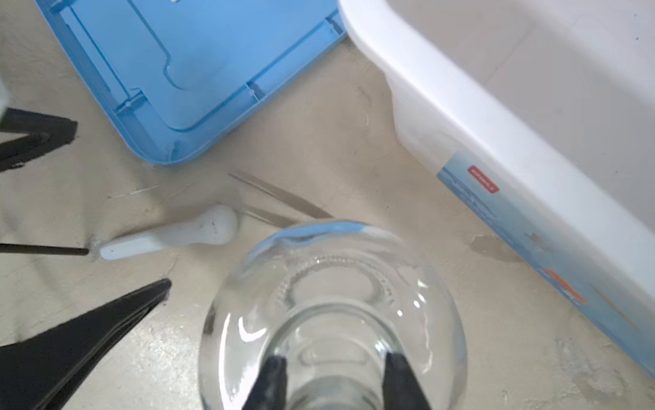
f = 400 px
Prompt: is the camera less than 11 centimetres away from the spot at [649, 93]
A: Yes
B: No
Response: B

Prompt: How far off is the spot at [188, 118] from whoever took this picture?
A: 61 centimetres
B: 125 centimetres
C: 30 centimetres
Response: C

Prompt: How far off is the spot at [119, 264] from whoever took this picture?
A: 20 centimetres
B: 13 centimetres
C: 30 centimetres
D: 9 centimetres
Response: C

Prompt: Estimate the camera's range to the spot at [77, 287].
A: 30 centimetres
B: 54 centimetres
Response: A

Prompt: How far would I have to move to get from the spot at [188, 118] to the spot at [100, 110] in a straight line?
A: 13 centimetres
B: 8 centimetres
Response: B

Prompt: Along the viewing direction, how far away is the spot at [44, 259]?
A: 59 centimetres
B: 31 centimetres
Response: B

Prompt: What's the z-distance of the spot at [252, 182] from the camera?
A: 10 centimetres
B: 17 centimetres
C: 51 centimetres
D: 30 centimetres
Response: D

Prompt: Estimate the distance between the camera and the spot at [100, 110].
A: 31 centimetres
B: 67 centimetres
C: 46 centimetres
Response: A

